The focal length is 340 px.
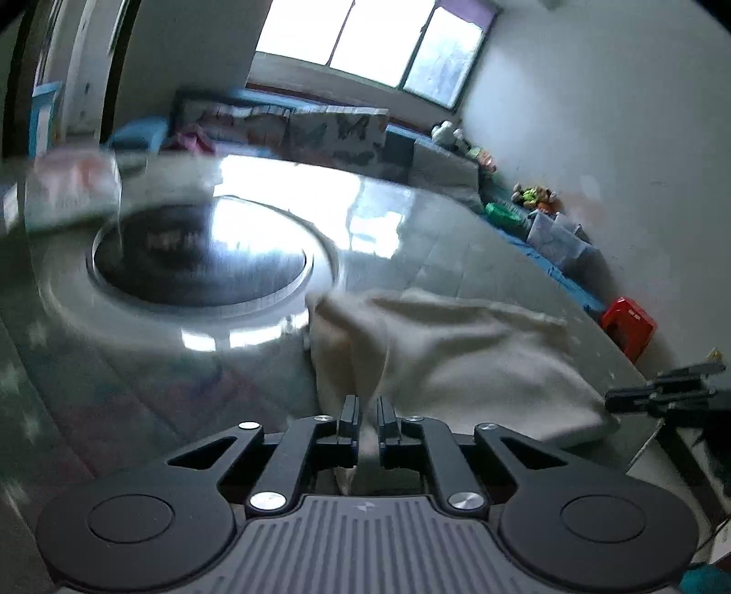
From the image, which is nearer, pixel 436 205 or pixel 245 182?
pixel 245 182

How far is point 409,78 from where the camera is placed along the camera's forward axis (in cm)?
254.2

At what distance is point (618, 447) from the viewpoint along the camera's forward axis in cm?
27.9

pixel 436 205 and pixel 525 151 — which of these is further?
pixel 525 151

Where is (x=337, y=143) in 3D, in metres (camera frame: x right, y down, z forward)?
(-0.181, -1.039, 1.797)

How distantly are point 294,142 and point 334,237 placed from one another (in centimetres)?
161.2

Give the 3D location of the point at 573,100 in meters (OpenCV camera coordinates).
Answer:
(1.550, -1.668, 1.824)

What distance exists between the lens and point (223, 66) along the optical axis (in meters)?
1.398

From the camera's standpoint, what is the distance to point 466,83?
270.5 cm

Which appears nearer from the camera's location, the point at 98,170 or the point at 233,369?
the point at 233,369

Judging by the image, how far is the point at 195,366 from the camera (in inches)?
7.90

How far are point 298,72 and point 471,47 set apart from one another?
177.6cm

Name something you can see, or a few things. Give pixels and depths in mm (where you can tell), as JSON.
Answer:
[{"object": "dark circular inset plate", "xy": [200, 255], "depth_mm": 298}, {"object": "bright window", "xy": [370, 44]}, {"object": "red plastic stool", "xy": [628, 327], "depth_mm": 1482}]

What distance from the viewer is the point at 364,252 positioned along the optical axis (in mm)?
408

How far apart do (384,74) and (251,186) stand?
2.811 meters

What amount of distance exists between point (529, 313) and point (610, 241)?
2.115m

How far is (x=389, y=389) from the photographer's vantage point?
195 millimetres

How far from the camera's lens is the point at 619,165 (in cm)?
164.0
